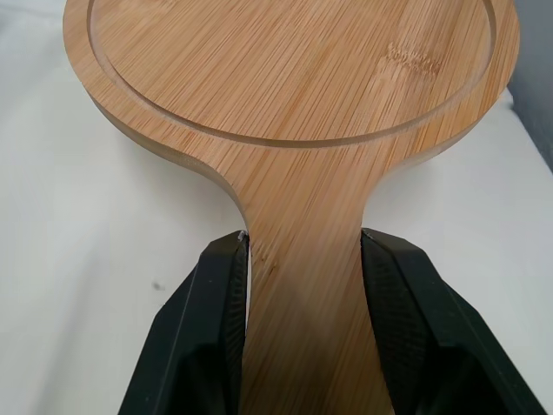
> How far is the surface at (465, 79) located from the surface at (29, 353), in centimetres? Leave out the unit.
19.5
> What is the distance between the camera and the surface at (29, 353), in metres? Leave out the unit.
0.129
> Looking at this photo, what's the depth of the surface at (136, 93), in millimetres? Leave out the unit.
120
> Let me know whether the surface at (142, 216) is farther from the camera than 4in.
Yes.
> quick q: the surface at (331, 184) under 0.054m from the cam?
No.
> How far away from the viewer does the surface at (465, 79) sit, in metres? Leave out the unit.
0.128
